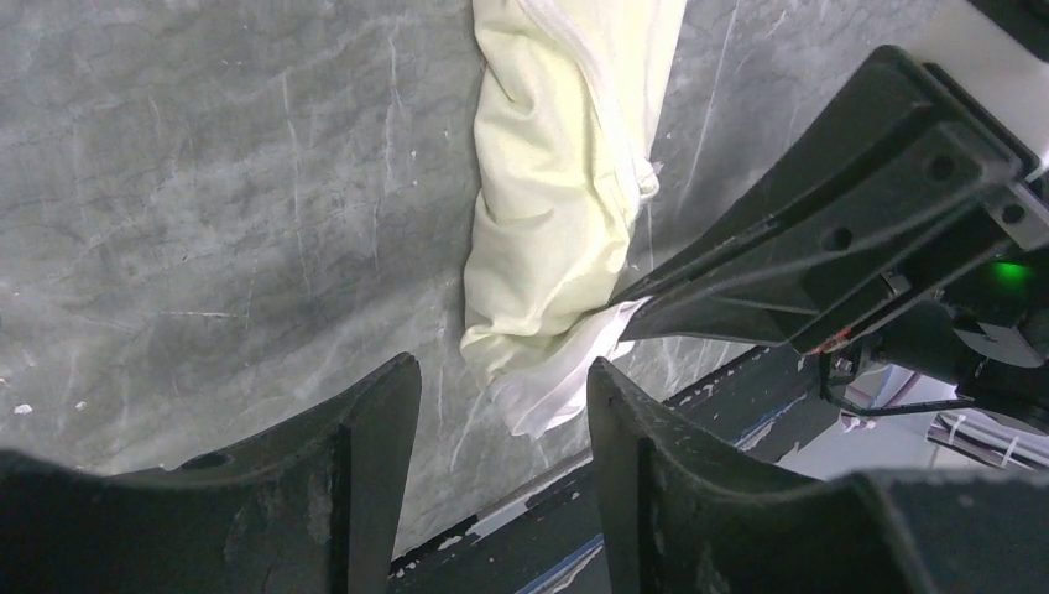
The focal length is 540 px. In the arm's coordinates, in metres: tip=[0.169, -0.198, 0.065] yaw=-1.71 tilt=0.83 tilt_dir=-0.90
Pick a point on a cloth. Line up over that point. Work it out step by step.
Cloth: at (577, 55)
Where the gripper would land: (412, 308)
Offset right in the image ≈ 0.052 m
Offset up in the image ≈ 0.086 m
Image right, in the arm's axes = (cos(yaw), sin(yaw)) = (cos(-1.71), sin(-1.71)) = (-0.139, -0.990)
Image up, in the arm's axes = (-sin(yaw), cos(yaw)) = (0.990, -0.139)
Move = offset right × image right + offset up × image up = 0.052 × (-0.139, -0.990) + 0.086 × (0.990, -0.139) = (0.078, -0.063) m
Target = tip + move = (0.169, -0.198) + (0.078, -0.063) = (0.247, -0.261) m
Distance to move = √(0.078² + (-0.063)²) = 0.100 m
Lined up already (within 0.02 m)? 0.100 ≥ 0.02, so no
